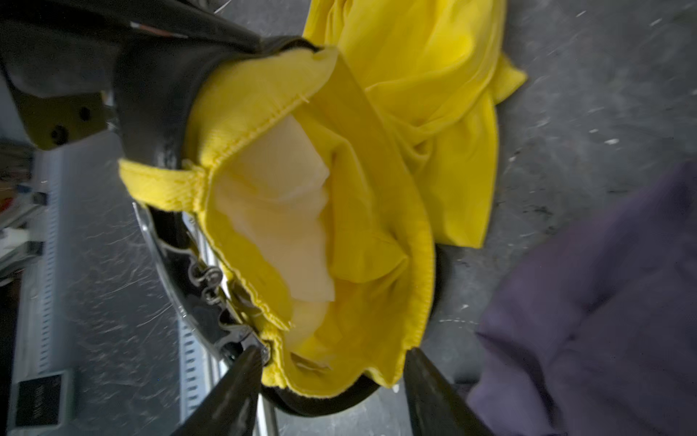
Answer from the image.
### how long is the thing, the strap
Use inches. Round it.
roughly 1 inch

